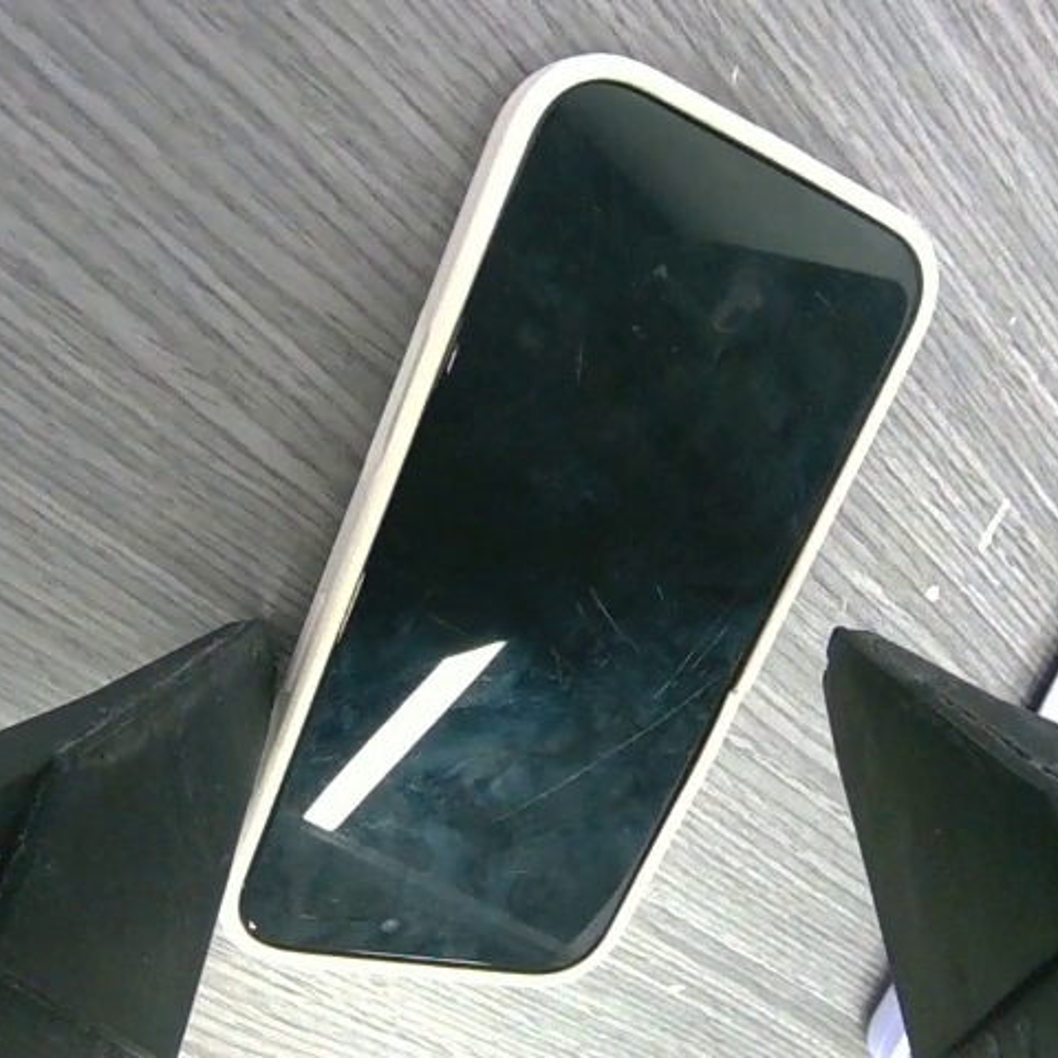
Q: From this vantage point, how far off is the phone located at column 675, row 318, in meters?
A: Approx. 0.143m.
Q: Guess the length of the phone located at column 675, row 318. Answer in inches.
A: Approx. 5.9in.
